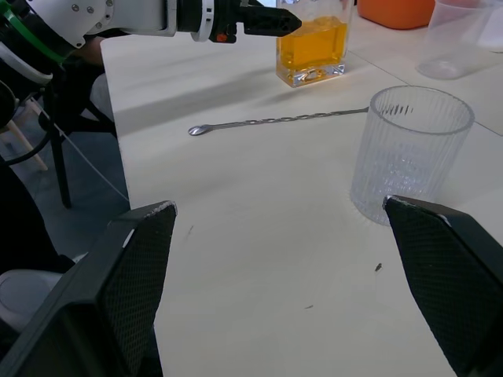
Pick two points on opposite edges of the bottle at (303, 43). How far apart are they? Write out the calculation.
True span ≈ 9.4 cm
Endpoints: (277, 43), (346, 43)
Span in pixels = 346 − 277 = 69 px
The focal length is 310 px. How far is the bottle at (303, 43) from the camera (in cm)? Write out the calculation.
Depth = focal length × true span / span in pixels = 310 × 9.4 / 69 = 42.2 cm
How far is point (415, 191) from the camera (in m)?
0.221
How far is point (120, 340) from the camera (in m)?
0.062
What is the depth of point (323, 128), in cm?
35.7
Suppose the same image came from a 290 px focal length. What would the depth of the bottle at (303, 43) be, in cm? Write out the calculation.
Depth = focal length × true span / span in pixels = 290 × 9.4 / 69 = 39.5 cm
